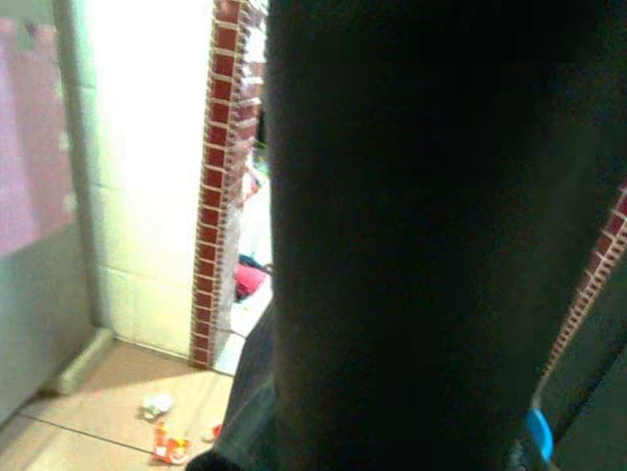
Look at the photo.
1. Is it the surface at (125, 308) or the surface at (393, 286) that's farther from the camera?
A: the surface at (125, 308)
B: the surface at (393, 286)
A
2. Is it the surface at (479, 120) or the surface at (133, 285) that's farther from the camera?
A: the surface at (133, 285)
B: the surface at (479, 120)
A
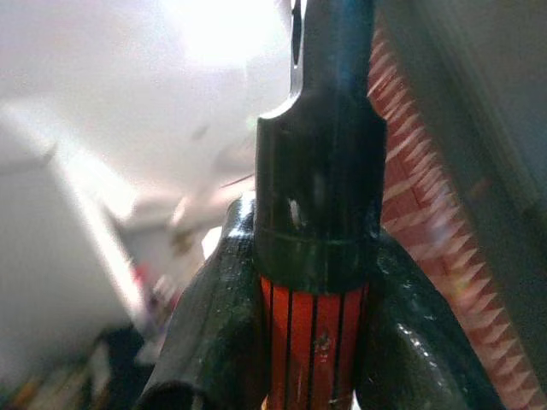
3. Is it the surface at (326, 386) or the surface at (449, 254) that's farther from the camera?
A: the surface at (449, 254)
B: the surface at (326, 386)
A
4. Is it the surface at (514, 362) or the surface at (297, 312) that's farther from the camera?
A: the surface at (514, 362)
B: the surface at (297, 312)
A
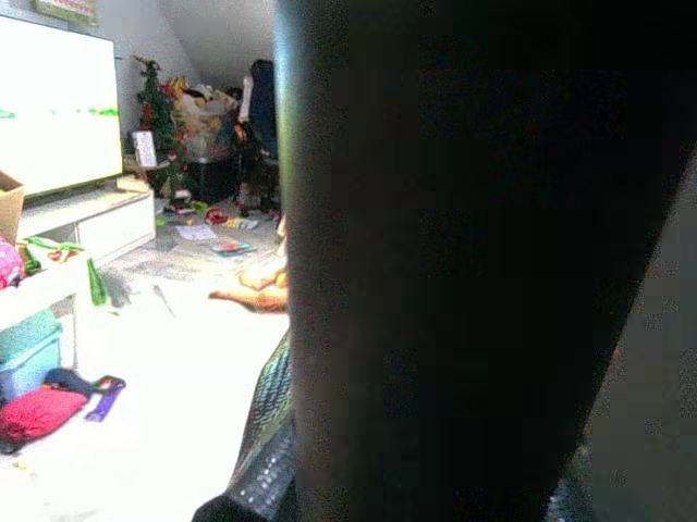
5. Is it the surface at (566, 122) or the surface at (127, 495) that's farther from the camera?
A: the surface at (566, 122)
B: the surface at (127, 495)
B
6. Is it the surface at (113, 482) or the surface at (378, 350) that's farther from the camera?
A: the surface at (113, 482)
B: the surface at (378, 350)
A
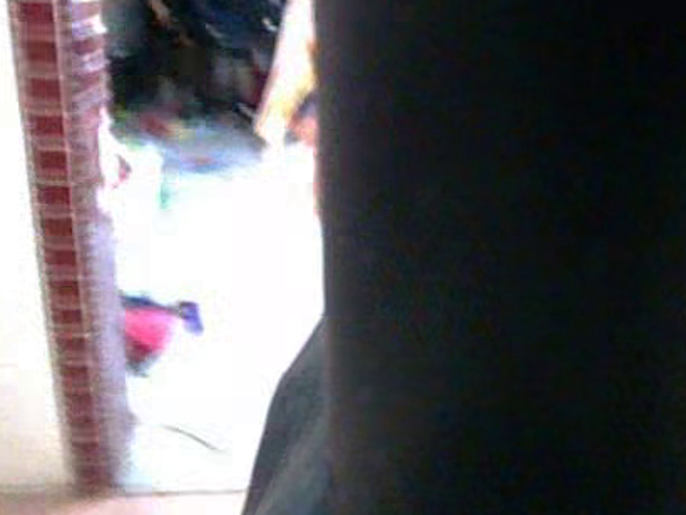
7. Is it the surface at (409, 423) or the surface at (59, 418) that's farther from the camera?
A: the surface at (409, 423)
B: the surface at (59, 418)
B
